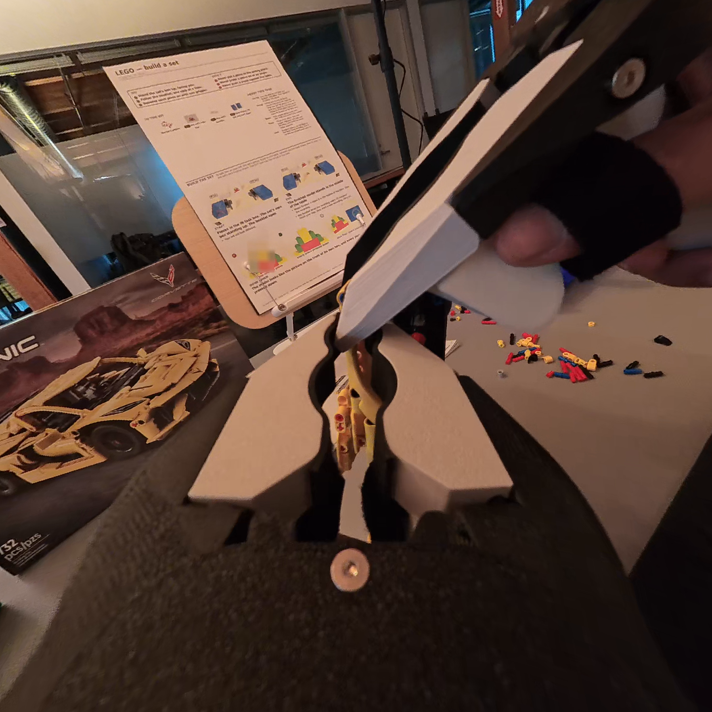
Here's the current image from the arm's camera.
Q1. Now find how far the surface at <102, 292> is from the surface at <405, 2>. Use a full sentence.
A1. From the surface at <405, 2> to the surface at <102, 292> it is 564.3cm.

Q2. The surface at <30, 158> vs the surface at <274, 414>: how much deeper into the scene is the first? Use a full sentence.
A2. The front-to-back separation from the surface at <274, 414> back to the surface at <30, 158> is 271.3cm.

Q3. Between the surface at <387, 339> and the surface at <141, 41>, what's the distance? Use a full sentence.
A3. Measured point to point, the surface at <387, 339> and the surface at <141, 41> are 429.9cm apart.

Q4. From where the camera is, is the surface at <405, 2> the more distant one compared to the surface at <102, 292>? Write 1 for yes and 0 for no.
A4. 1

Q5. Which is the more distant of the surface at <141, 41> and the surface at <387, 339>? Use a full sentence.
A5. Of the surface at <141, 41> and the surface at <387, 339>, the one sitting further away is the surface at <141, 41>.

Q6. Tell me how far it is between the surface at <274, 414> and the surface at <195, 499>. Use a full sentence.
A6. The Euclidean distance from the surface at <274, 414> to the surface at <195, 499> measures 2.5cm.

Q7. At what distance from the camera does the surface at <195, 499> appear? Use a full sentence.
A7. Relative to the camera, the surface at <195, 499> sits at a depth of 6.5cm.

